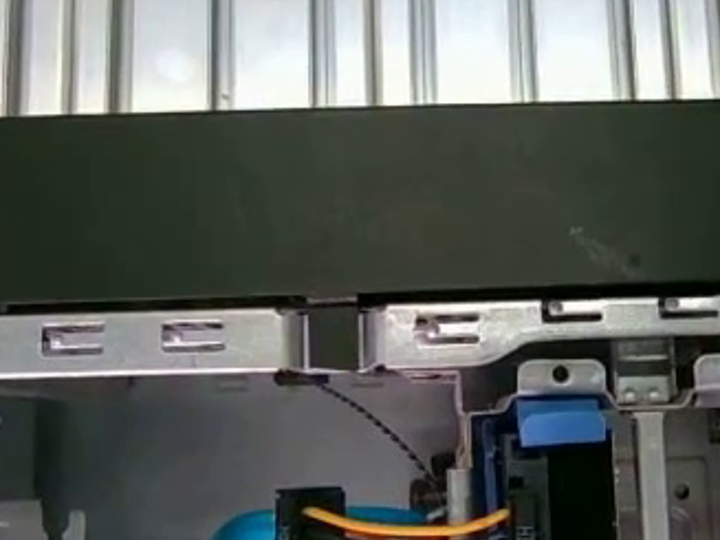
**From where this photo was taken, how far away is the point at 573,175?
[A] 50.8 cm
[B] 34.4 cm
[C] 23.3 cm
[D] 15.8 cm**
D

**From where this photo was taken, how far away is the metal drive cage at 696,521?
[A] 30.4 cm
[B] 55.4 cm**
A

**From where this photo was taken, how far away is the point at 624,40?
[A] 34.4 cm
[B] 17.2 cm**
A

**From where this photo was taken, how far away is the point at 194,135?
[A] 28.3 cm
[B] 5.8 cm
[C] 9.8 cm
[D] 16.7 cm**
D

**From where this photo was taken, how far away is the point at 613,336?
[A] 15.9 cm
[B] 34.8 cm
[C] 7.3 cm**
A

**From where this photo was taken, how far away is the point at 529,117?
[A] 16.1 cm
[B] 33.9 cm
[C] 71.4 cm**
A

